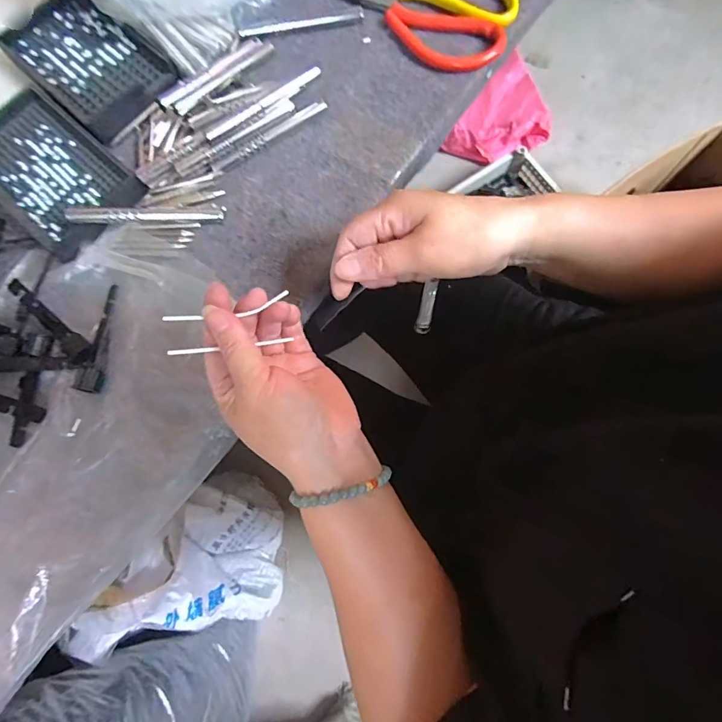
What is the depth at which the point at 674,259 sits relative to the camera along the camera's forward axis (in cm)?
27.0

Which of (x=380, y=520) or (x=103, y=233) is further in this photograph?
(x=103, y=233)

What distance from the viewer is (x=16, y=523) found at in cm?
29.4

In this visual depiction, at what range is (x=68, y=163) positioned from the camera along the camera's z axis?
341 mm

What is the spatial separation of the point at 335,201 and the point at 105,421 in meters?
0.244

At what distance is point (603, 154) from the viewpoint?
102.6 centimetres

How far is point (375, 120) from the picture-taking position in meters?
0.352

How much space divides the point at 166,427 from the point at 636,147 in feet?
4.180

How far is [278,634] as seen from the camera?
838mm

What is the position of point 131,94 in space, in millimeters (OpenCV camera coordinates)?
(-193, -225, 348)

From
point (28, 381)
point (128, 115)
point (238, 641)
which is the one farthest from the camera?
point (238, 641)

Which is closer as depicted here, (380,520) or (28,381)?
(380,520)

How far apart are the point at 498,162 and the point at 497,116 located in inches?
6.81

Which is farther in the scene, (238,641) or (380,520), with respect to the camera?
(238,641)

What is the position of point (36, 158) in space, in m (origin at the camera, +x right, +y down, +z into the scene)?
(-0.269, -0.168, 0.343)

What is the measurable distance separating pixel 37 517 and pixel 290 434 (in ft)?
0.703

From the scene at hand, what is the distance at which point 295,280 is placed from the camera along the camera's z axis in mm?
327

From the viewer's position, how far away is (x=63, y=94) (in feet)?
1.148

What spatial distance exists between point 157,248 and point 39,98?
0.176 m

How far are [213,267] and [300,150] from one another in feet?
0.412

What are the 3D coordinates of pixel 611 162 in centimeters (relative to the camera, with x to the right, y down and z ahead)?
(62.9, -49.8, 102.6)

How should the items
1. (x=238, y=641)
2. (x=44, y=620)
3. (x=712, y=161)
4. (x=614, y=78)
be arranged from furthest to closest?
1. (x=614, y=78)
2. (x=238, y=641)
3. (x=712, y=161)
4. (x=44, y=620)

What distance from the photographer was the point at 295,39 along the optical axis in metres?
0.370
